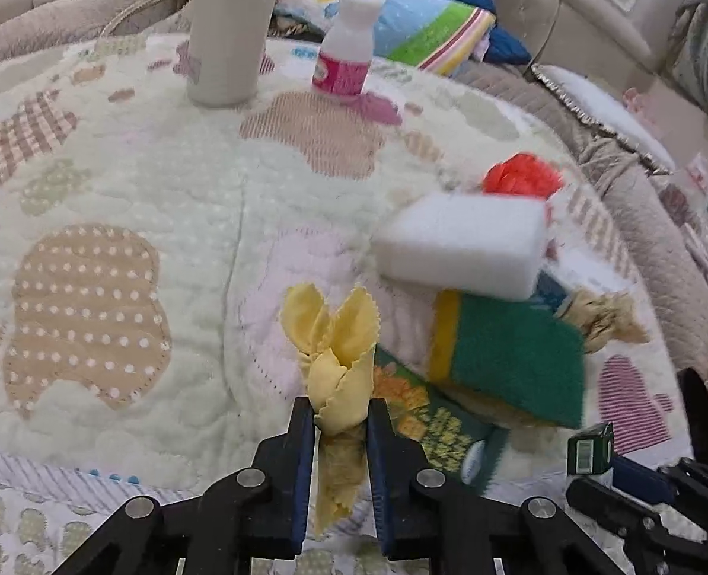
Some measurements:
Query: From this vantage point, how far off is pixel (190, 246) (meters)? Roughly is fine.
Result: About 0.19 metres.
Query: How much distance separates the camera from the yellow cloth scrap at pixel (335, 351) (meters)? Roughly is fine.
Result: Its depth is about 0.12 metres.
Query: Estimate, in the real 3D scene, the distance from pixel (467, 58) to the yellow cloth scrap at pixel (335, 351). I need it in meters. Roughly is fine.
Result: Somewhere around 1.04 metres.
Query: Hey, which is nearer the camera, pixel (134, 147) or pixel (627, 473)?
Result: Pixel (627, 473), it seems.
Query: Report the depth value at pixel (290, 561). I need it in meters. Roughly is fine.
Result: Close to 0.12 metres.
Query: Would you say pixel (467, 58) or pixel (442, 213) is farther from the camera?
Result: Pixel (467, 58) is the more distant one.
